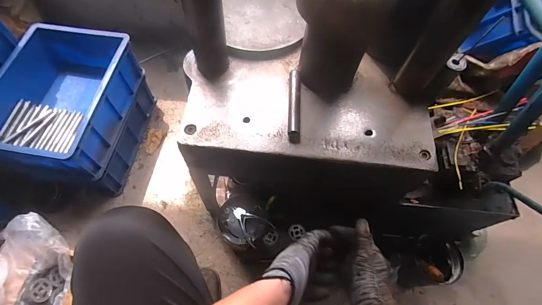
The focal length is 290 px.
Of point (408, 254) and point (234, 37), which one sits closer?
point (234, 37)

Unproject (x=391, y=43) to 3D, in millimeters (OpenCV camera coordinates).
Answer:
(235, -212, 577)

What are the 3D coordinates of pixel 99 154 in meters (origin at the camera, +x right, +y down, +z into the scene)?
(-0.454, 0.004, 0.773)

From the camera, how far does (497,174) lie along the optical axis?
62.4cm

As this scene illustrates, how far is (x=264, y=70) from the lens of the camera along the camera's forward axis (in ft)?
1.951

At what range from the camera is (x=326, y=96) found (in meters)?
0.561

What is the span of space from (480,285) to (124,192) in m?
1.080

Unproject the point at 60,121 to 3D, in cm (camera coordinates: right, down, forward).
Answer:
(-59.8, -8.8, 82.5)

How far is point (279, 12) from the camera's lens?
64.5 cm

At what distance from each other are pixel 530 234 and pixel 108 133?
4.258ft

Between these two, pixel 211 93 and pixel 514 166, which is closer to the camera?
pixel 211 93

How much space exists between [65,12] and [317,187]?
116.9 cm

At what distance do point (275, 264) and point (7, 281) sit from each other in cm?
67.1

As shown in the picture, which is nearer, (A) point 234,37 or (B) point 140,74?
(A) point 234,37

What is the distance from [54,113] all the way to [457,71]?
99.1 centimetres

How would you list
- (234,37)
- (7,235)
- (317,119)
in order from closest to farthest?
(317,119) → (234,37) → (7,235)

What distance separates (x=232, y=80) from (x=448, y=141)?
0.478m

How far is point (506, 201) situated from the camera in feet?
2.249

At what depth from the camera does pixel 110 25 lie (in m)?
1.172

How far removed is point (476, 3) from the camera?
16.52 inches

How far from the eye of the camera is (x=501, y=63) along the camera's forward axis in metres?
0.646

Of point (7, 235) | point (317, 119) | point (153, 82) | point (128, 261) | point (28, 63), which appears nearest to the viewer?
point (128, 261)

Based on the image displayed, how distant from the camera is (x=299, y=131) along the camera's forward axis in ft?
1.737
